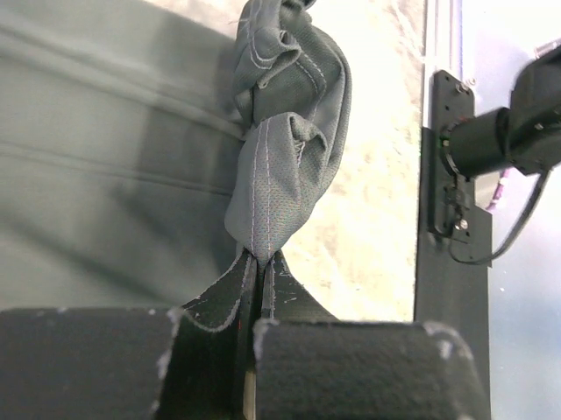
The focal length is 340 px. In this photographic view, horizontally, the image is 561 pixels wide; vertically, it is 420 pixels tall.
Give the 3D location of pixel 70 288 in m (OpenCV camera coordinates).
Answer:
(-0.117, 0.043, 0.191)

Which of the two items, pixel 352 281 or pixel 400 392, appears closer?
pixel 400 392

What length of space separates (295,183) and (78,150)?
5.83 inches

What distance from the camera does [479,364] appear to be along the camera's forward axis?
1.179 ft

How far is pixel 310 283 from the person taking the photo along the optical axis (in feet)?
0.893

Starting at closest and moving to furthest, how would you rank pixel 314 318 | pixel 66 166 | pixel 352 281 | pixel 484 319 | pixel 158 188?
pixel 314 318 → pixel 66 166 → pixel 158 188 → pixel 352 281 → pixel 484 319

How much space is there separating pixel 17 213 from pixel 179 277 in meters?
0.096

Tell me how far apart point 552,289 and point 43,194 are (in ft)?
1.931

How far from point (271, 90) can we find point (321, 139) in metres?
0.042

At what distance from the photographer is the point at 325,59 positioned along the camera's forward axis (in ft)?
0.530

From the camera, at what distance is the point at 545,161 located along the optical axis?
0.967ft

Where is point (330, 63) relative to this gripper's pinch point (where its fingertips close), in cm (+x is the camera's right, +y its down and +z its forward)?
(3.0, -8.8, 1.2)

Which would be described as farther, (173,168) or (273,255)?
(173,168)

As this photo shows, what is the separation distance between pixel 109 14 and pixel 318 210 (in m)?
0.205

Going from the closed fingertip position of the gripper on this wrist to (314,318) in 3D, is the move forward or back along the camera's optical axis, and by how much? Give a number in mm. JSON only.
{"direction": "back", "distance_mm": 70}

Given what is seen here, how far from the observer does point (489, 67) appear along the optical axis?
48.0cm

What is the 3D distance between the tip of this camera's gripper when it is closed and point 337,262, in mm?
153

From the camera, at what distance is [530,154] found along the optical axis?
0.966 feet

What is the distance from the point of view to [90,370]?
0.030 m

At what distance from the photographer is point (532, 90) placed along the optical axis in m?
0.287

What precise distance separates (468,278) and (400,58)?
10.08 inches

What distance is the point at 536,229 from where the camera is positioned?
47.2 centimetres

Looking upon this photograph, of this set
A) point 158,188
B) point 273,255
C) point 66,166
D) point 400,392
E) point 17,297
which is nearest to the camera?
point 400,392

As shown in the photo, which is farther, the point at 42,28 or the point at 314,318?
the point at 42,28

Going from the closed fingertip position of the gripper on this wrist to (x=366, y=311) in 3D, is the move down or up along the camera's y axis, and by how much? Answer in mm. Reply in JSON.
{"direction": "down", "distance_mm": 68}

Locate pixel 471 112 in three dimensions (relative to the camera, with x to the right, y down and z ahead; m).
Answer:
(0.237, -0.123, 0.419)

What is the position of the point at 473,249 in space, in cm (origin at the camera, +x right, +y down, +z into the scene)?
(22.0, 4.3, 38.5)
